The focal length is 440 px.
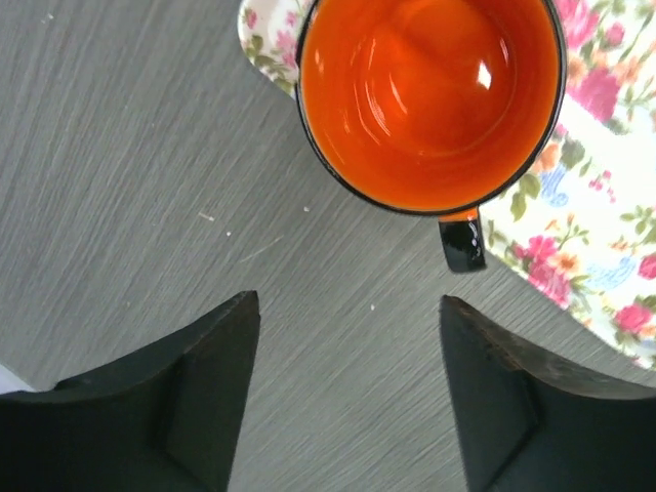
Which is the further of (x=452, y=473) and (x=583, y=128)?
(x=452, y=473)

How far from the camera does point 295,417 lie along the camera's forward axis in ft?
1.065

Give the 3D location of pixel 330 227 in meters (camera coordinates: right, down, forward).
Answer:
(0.002, -0.011, 0.265)

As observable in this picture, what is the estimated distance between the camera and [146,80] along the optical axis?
0.870ft

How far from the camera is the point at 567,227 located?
0.735 feet

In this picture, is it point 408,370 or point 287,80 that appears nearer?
point 287,80

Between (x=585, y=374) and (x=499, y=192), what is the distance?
79mm

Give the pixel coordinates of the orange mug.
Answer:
(428, 97)

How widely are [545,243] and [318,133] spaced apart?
0.475ft

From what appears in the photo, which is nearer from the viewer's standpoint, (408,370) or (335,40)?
(335,40)

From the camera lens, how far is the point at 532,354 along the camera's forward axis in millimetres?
91

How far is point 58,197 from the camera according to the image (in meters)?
0.313

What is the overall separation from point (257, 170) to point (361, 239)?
0.074 m

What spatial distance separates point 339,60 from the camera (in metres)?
0.162

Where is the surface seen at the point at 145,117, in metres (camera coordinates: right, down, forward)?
(-0.110, -0.078, 0.274)

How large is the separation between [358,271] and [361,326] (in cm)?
3.8

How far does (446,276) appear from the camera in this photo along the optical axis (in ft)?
0.838

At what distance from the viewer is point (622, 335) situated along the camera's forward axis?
0.228m
